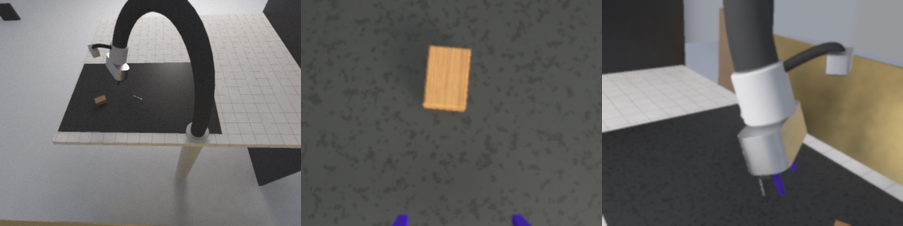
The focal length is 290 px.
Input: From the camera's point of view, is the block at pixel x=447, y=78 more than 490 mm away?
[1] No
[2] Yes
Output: 1
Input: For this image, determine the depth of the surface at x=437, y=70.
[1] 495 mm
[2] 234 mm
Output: 2
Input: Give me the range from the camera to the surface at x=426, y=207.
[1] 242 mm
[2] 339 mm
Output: 1
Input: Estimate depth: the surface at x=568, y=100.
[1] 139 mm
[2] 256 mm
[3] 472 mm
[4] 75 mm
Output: 2
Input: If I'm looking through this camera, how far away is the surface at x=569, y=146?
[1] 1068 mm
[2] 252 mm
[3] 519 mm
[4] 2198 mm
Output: 2
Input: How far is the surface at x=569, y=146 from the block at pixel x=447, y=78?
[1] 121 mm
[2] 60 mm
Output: 1
